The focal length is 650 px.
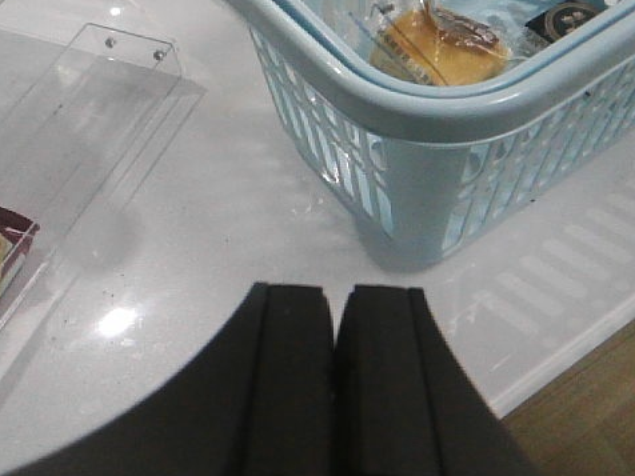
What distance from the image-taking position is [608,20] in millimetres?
255

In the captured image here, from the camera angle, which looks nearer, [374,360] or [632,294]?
[374,360]

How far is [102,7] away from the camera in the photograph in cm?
57.1

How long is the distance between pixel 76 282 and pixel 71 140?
122 millimetres

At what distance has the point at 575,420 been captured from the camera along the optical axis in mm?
1103

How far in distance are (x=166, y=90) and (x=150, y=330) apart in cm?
20.1

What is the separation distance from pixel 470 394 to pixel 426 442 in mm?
14

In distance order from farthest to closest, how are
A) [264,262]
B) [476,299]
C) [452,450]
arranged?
[264,262] > [476,299] > [452,450]

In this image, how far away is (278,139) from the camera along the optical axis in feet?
1.564

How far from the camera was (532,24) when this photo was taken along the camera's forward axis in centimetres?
46.7

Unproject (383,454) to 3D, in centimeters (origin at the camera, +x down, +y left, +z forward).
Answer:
(2.4, -0.7, 7.5)

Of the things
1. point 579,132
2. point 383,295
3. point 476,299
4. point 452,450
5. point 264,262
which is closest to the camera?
point 452,450

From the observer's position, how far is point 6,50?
55.2 centimetres

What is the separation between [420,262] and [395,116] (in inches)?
6.80

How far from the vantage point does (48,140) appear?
0.495m

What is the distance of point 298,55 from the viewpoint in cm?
26.5

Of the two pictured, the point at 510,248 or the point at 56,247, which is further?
the point at 56,247

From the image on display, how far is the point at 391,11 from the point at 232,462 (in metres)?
0.448

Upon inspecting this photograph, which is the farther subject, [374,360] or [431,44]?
[431,44]

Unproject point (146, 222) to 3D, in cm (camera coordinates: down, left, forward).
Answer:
(-1.1, 11.6, 45.0)

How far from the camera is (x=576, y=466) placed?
1069 mm

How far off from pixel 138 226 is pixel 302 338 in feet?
1.214

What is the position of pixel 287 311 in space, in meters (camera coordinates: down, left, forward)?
(0.012, 0.005, 0.107)
